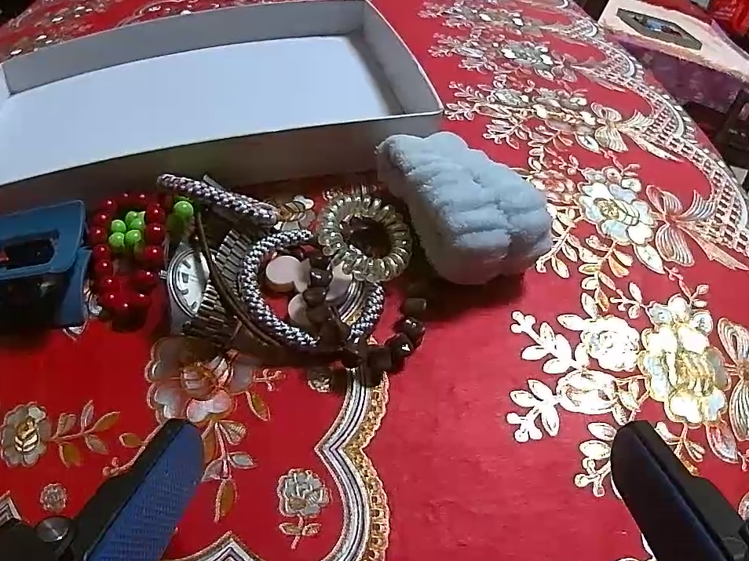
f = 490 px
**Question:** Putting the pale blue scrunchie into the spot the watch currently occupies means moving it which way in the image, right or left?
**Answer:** left

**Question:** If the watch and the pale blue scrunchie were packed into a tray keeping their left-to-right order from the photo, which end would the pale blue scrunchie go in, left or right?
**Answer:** right

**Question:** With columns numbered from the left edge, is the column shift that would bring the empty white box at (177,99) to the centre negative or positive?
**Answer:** positive

